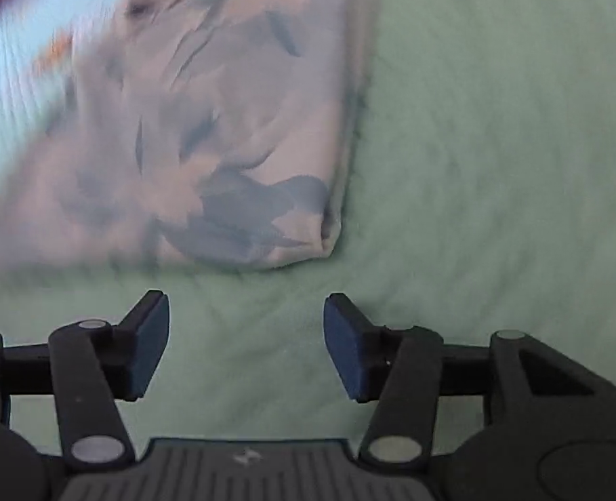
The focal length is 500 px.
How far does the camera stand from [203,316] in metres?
0.17

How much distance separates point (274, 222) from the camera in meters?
0.19

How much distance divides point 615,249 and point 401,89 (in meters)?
0.12

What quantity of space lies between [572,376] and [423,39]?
0.19 meters

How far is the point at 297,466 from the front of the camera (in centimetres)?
5.8

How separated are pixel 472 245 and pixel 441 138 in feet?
0.17

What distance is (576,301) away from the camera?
0.432ft

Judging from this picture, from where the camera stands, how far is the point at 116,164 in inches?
10.56

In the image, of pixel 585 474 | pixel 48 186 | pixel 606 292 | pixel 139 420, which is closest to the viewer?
pixel 585 474

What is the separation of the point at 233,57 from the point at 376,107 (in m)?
0.12

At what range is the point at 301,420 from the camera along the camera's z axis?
0.14 meters

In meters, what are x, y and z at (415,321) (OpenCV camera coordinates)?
(0.032, 0.022, 0.149)

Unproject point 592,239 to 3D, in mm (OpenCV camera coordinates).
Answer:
(88, -1, 139)

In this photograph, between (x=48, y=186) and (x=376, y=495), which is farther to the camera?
(x=48, y=186)

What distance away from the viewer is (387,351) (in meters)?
0.09

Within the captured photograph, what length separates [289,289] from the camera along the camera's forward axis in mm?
167

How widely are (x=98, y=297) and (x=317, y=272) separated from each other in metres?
0.11

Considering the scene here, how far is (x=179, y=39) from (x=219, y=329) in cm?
23.8

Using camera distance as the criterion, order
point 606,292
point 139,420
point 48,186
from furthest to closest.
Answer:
point 48,186, point 139,420, point 606,292

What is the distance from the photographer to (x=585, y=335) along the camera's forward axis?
125mm

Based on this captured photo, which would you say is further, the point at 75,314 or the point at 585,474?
the point at 75,314

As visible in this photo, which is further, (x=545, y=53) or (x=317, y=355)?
(x=545, y=53)

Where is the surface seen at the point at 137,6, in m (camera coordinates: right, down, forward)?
(-0.154, -0.222, 0.405)
